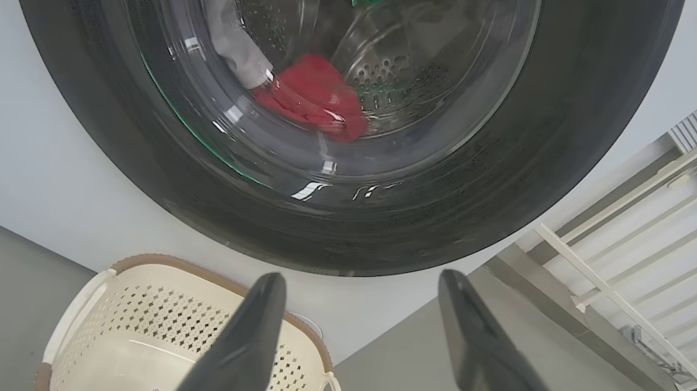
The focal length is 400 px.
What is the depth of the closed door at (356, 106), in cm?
33.5
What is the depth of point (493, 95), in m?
0.352
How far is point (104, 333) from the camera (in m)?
0.475
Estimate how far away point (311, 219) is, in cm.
39.4
